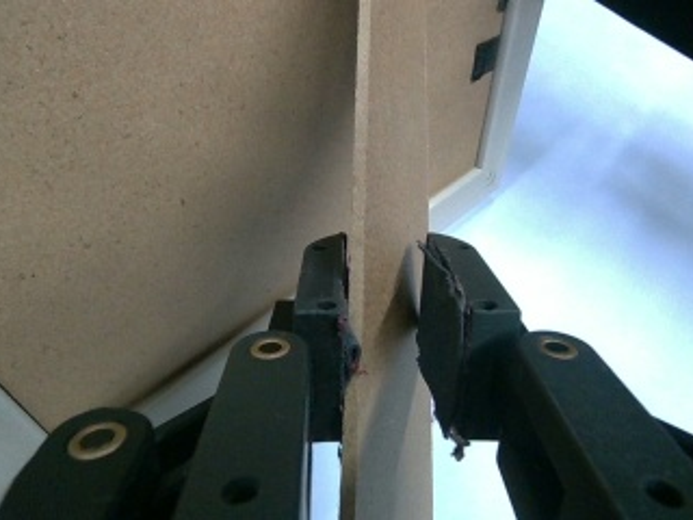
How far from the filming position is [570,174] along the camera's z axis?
29.1 cm

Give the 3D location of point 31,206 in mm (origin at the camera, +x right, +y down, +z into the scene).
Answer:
(-75, -13, 111)

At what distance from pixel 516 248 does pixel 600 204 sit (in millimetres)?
77

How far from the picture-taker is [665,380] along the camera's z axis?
0.228m

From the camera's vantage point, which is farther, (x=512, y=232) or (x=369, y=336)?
(x=512, y=232)

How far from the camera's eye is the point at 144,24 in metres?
0.107

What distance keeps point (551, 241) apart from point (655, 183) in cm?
11.0

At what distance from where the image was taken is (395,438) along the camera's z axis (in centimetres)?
9.2

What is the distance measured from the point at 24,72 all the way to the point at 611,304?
26.1 centimetres

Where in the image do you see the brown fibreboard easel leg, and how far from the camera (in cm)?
(393,163), 10.3 cm

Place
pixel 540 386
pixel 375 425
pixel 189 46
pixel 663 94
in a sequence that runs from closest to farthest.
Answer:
pixel 540 386 → pixel 375 425 → pixel 189 46 → pixel 663 94

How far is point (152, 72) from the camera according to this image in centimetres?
11.4

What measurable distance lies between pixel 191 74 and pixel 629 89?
35.9 cm

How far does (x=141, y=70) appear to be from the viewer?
0.366 ft

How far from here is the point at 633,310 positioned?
246mm

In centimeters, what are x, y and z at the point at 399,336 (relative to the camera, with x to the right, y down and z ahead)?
(1.1, 1.6, 9.8)

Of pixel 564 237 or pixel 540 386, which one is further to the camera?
pixel 564 237

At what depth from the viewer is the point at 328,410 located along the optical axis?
0.080 m
